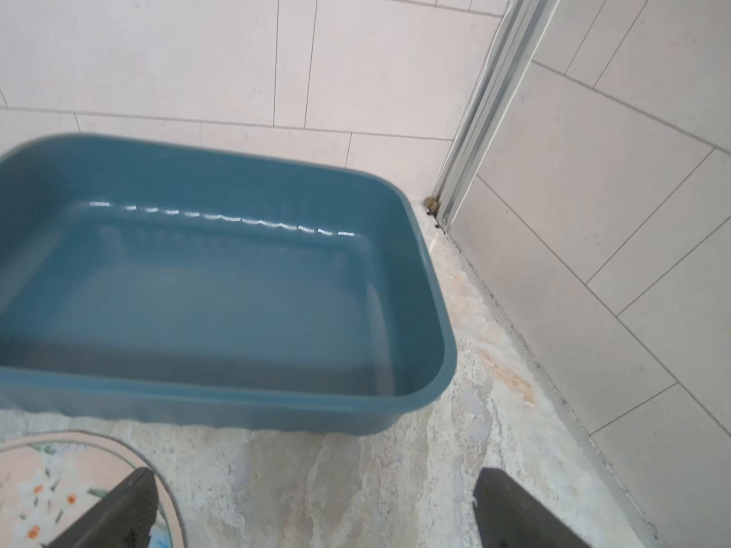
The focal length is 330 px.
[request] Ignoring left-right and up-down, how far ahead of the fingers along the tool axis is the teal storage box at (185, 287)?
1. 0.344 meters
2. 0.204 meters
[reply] 2.
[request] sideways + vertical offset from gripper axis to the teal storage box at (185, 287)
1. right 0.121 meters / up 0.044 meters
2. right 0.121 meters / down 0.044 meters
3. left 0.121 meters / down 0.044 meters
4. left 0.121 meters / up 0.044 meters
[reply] 3.
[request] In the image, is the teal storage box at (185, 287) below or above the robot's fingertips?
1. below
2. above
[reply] 2.
